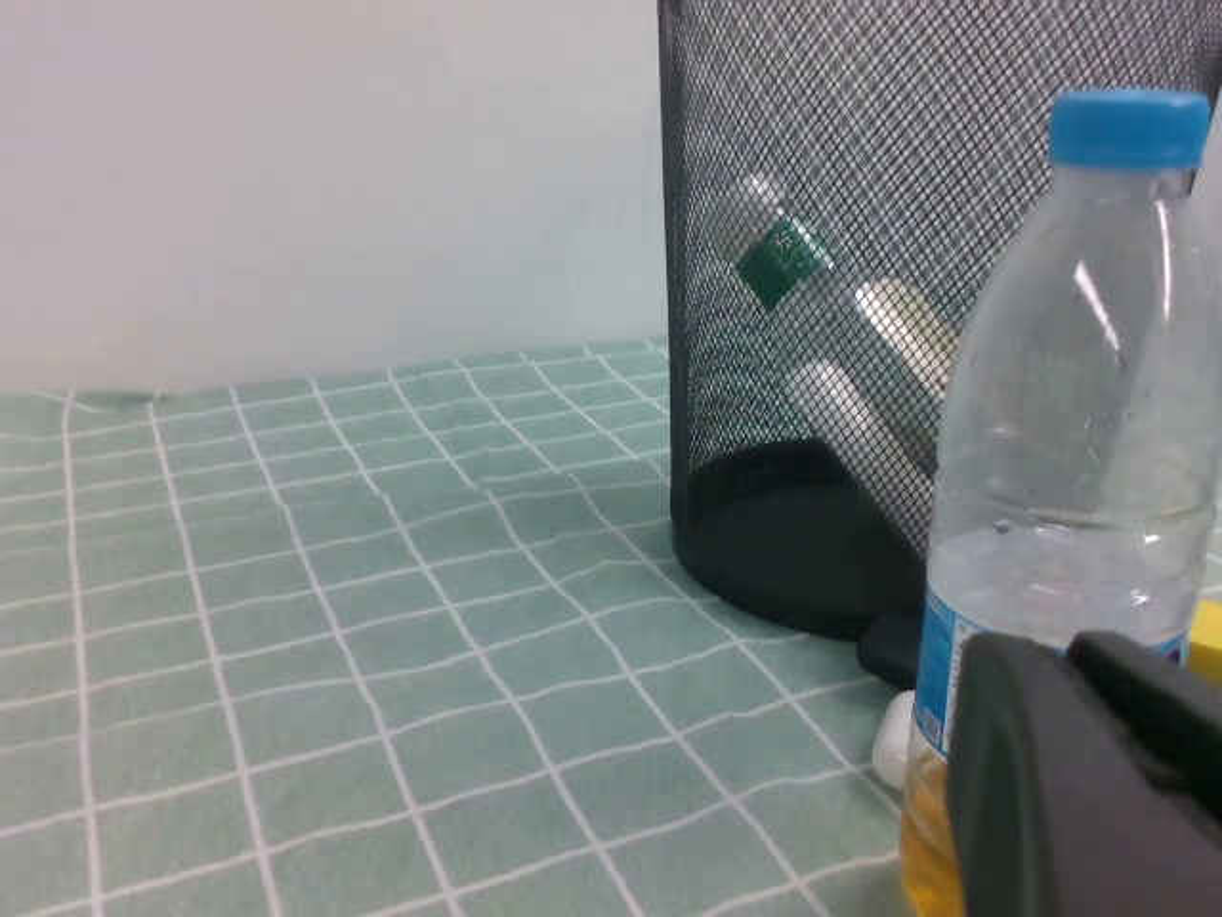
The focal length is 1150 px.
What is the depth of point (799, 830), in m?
0.356
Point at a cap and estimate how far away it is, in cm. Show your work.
Position in the image: (1104, 128)
Edge pixels: (1130, 88), (1130, 169)
Size in the image = 169 − 88 = 81 px
True size ≈ 1.7 cm
Distance = focal length × true size ÷ size in the image = 1150 × 1.7 ÷ 81 = 24.1 cm
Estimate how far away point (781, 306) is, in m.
0.438
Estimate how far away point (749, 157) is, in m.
0.413
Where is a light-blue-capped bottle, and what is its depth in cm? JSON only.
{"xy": [1075, 482], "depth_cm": 25.6}
